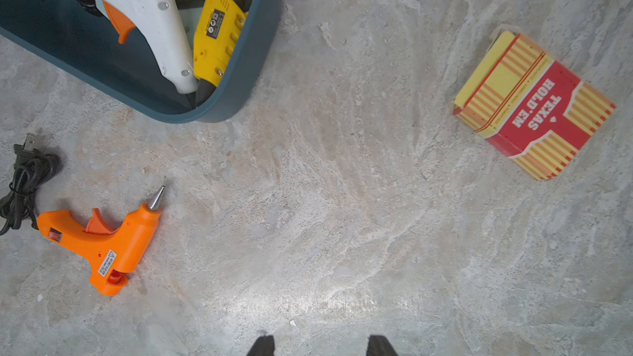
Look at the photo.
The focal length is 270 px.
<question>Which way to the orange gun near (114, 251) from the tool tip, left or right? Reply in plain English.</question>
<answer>Left, no doubt.</answer>
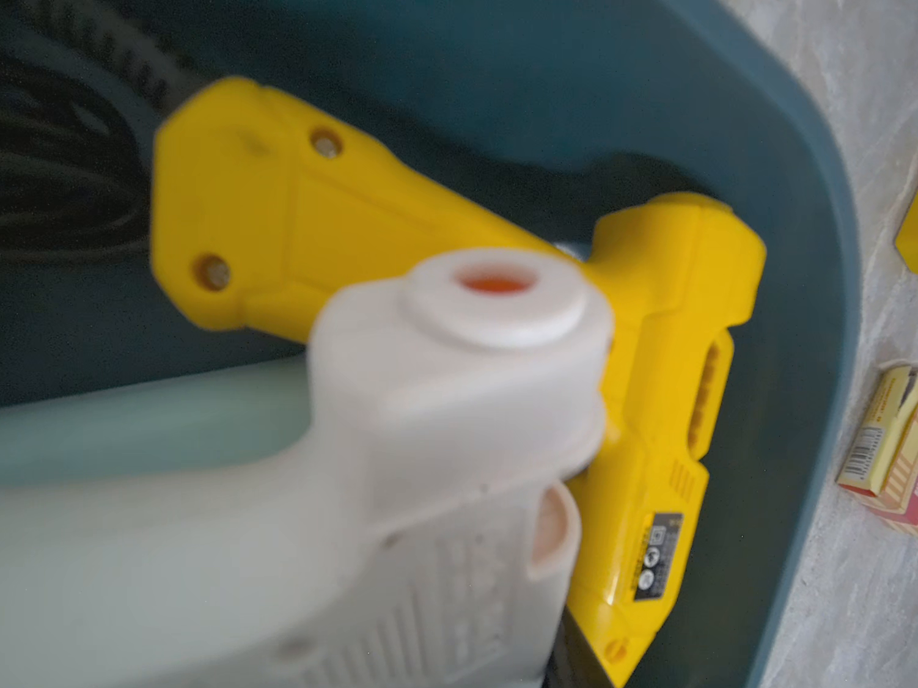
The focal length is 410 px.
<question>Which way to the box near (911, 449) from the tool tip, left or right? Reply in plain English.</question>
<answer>Right, no doubt.</answer>
